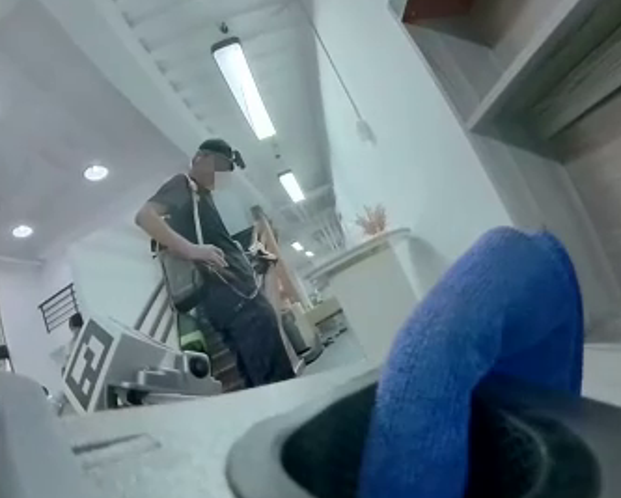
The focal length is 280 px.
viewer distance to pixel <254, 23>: 73 in
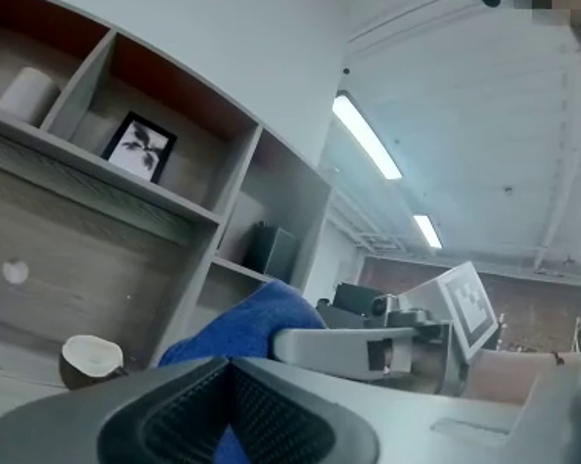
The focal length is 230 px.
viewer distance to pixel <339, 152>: 124 in
